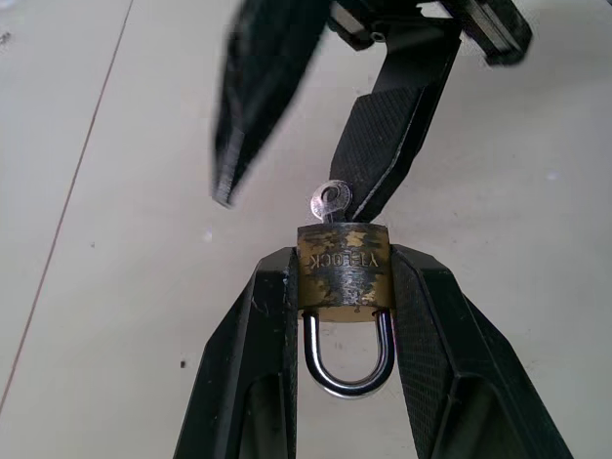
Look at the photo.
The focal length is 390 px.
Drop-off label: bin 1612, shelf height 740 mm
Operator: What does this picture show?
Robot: It shows black gripper jaws holding a worn brass padlock with a key at one end, over a pale surface.
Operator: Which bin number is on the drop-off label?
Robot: The label says bin 1612.
Operator: what is distance between the brass padlock at 345,266 and the key at 330,202
Tell me briefly.
Robot: Straight line: 2.3 cm.
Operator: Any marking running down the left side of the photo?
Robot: Yes, a thin reddish line runs diagonally down the left side.
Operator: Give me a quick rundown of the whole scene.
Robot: A worn brass padlock is held between two black gripper jaws, with its silvery shackle pointing toward the bottom of the photo. A key sits at the other end of the lock, next to a black textured finger-like part, and another dark part is blurred at the upper left. The background is a pale, mostly bare surface with a few small specks and a thin reddish line.
Operator: Could you estimate how far pixel 501,232 is from the camera? Tell me briefly.
Robot: Its depth is about 18.7 cm.
Operator: How far back from the lens is the key at 330,202? Tell me briefly.
Robot: It's 10.8 cm away.
Operator: If you measured straight from pixel 359,205 to pixel 378,99 with a ruler, what would you get? Tell me briefly.
Robot: About 3.4 cm.
